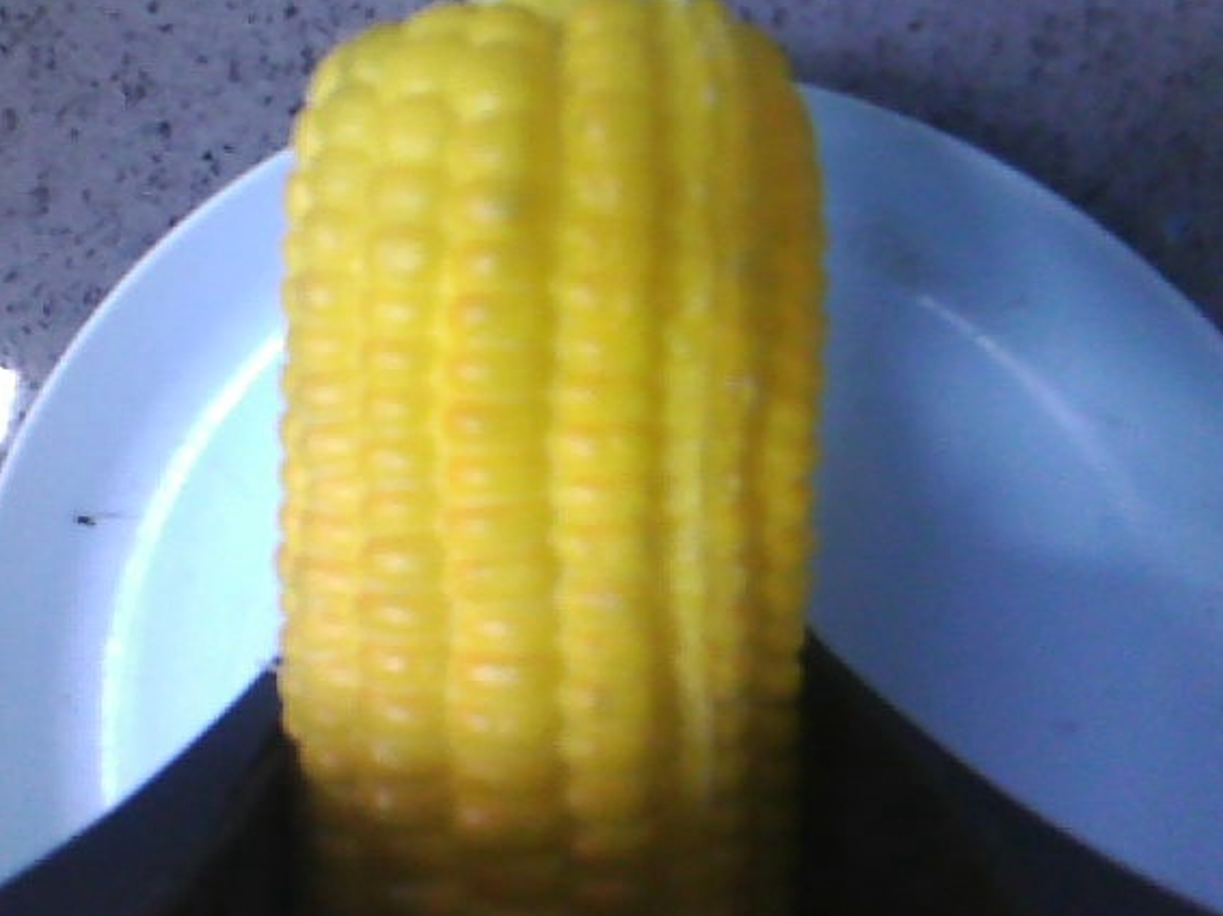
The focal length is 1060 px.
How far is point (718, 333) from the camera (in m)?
0.09
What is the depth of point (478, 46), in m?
0.09
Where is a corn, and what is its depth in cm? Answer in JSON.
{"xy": [558, 238], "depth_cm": 8.6}
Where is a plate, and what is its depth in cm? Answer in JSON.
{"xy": [1023, 480], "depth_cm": 13.4}
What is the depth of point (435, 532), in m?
0.09
